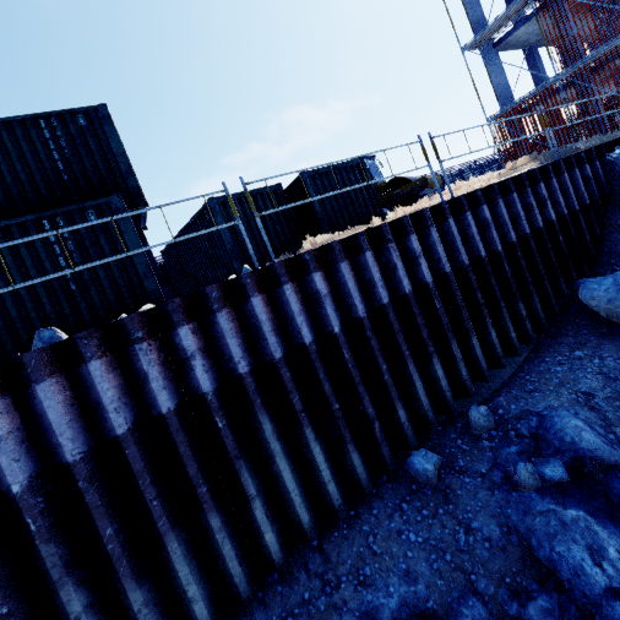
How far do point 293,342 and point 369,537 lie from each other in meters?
2.77

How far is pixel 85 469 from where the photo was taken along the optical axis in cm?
453

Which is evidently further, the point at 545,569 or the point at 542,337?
the point at 542,337

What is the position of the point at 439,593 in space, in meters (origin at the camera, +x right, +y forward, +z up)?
(1.51, 4.66, -3.25)

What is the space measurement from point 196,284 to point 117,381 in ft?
31.8

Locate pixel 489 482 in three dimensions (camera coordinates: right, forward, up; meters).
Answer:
(2.48, 5.41, -2.35)

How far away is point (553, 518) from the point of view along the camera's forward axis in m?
4.71

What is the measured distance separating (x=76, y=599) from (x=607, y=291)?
8.93 meters

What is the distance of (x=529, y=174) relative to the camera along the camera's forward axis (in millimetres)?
8176

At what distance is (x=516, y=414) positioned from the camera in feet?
19.6

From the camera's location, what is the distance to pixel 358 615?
4716 millimetres

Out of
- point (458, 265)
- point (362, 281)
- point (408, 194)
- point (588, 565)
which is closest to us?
point (588, 565)

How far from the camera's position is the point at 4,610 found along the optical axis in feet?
13.8

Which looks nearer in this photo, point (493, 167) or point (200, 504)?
point (200, 504)

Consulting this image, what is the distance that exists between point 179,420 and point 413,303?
3.93m

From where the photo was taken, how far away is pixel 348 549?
210 inches

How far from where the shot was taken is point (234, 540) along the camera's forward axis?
16.9 feet

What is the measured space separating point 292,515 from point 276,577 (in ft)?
2.33

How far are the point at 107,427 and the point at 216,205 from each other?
757 cm

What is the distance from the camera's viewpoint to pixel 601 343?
683cm

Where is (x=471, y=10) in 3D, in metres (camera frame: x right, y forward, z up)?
(9.08, 20.41, 16.89)

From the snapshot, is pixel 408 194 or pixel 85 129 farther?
pixel 408 194

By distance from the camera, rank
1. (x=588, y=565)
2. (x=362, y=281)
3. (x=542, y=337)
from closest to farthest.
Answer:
(x=588, y=565) → (x=362, y=281) → (x=542, y=337)
